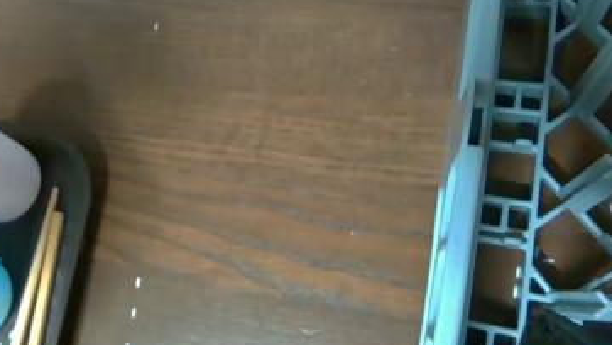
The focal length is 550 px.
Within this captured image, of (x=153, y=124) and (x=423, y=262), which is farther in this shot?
(x=153, y=124)

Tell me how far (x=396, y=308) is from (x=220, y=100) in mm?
176

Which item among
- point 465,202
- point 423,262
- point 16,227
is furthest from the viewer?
point 16,227

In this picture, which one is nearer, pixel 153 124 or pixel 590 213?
pixel 590 213

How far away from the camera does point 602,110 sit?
0.32 meters

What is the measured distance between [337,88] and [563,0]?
13.6 centimetres

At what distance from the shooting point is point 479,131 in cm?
23.8

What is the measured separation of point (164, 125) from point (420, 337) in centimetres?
21.3

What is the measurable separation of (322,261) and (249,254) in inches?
1.81

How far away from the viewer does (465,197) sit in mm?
231

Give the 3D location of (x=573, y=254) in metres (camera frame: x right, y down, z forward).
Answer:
(0.138, 0.042, 0.305)

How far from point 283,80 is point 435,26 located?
102 mm

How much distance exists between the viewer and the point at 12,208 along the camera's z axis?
14.14 inches

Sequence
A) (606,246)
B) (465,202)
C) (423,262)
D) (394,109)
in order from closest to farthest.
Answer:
(465,202) < (606,246) < (423,262) < (394,109)

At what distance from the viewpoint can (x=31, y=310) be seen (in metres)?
0.36

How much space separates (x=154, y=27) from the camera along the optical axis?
39.9cm

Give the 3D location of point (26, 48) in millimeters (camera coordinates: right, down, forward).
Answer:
(-228, -101, 420)

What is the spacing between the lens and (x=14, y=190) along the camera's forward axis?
13.71 inches

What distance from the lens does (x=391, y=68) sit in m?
0.35

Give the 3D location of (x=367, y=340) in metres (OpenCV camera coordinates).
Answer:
(0.034, 0.096, 0.321)

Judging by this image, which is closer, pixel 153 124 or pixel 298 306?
pixel 298 306

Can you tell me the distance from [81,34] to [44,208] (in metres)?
0.14

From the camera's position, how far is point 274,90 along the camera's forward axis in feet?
1.21
